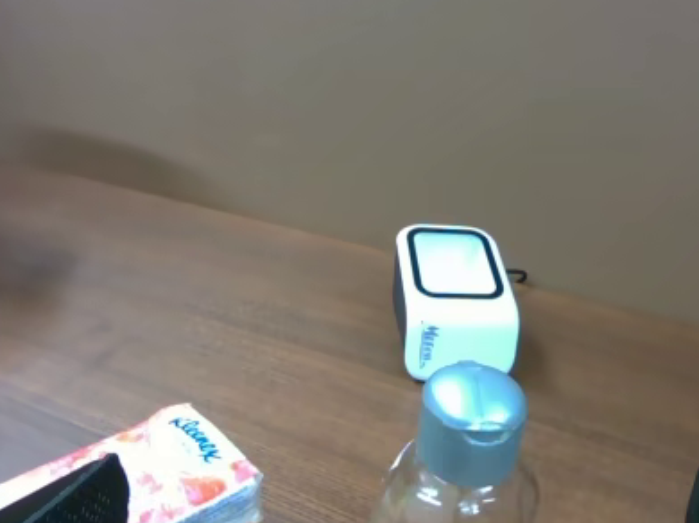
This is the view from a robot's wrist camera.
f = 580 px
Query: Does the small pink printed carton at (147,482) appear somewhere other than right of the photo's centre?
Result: yes
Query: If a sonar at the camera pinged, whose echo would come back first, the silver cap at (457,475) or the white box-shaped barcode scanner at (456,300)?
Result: the silver cap
